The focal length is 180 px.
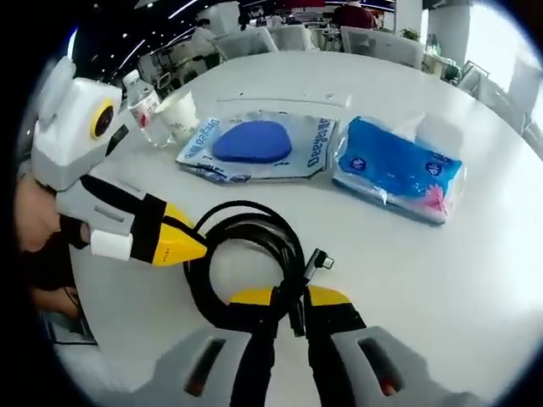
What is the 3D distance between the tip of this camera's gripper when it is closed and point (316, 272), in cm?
2.5

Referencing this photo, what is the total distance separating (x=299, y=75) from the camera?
0.391 meters

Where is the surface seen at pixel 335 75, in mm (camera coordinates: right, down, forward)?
(137, -359, 376)

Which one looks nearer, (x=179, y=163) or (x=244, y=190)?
(x=244, y=190)

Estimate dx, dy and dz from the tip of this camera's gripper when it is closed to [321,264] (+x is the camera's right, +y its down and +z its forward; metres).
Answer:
(0.019, -0.008, 0.010)

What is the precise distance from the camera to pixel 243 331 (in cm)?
6.3

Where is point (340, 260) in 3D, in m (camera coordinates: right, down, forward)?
(0.049, 0.047, 0.149)

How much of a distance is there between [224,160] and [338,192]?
14.9 cm

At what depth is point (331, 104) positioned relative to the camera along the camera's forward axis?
0.283 m

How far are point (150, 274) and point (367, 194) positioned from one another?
267 millimetres

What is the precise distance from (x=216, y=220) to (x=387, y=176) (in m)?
0.185

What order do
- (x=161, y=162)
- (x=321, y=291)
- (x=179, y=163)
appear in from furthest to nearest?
(x=161, y=162)
(x=179, y=163)
(x=321, y=291)

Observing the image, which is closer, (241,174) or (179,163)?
(241,174)

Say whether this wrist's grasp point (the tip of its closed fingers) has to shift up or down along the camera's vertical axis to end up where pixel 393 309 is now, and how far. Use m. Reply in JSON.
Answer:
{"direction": "down", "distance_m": 0.034}

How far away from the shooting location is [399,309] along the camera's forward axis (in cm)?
11.5

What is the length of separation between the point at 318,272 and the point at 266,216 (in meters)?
0.070

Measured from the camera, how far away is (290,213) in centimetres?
18.0

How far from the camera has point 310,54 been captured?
55.4cm

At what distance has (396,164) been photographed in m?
0.152

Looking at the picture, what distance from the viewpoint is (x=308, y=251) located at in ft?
0.517

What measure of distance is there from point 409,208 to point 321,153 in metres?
0.118

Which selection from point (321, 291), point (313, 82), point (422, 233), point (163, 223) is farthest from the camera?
point (313, 82)

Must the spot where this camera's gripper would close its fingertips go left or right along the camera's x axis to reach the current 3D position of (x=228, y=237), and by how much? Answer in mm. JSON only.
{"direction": "left", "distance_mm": 66}

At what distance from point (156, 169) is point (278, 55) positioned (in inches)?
29.22

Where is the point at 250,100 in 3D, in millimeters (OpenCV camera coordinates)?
(-74, -232, 336)

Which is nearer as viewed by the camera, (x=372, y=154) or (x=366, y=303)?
(x=366, y=303)

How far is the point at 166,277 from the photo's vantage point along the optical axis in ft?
0.525
